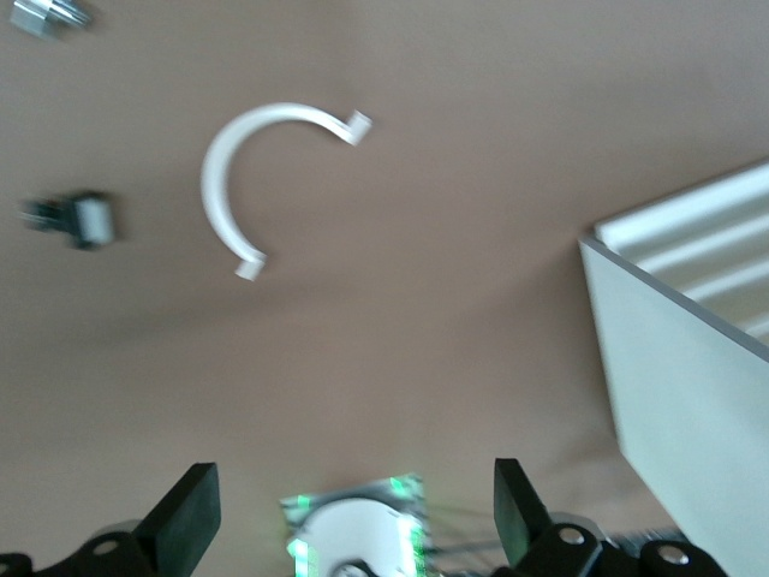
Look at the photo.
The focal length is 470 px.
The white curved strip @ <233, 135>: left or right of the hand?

Left, that's it.

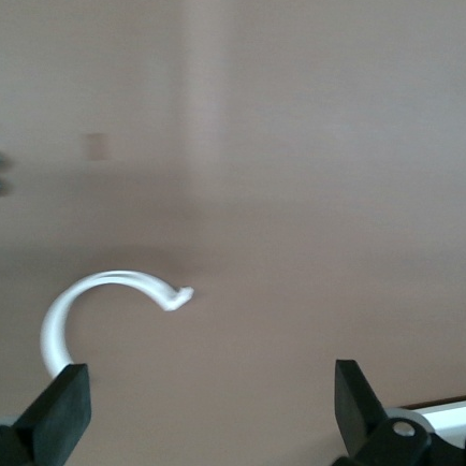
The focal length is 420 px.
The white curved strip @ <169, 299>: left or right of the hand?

Left, that's it.

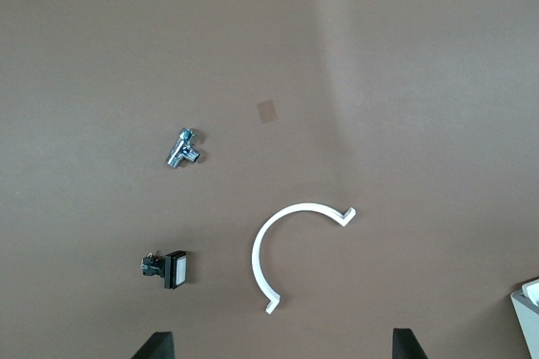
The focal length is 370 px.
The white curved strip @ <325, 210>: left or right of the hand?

Right, that's it.

